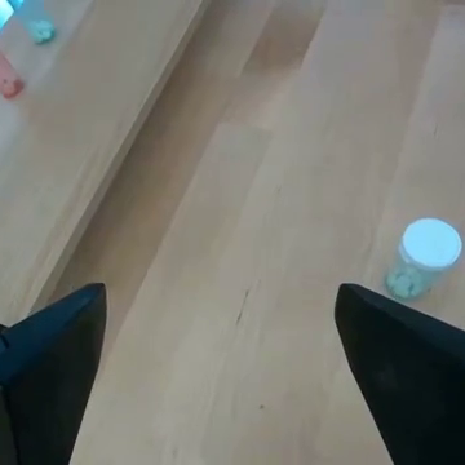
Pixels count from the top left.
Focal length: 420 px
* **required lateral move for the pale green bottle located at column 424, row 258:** right
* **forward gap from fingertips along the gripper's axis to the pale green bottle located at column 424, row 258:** 0.09 metres
